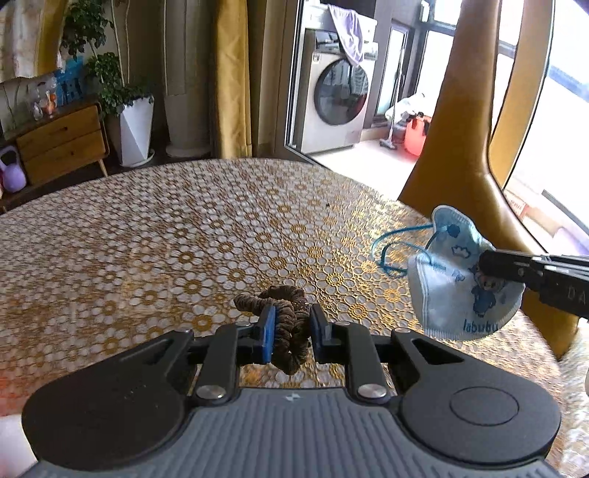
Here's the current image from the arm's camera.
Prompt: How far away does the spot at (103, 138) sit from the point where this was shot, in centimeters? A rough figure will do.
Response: Estimated at 116cm.

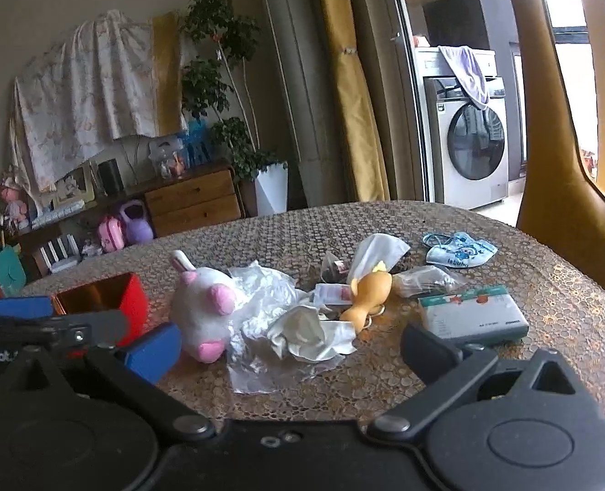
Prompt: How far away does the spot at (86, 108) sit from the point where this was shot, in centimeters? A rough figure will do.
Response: Estimated at 163cm.

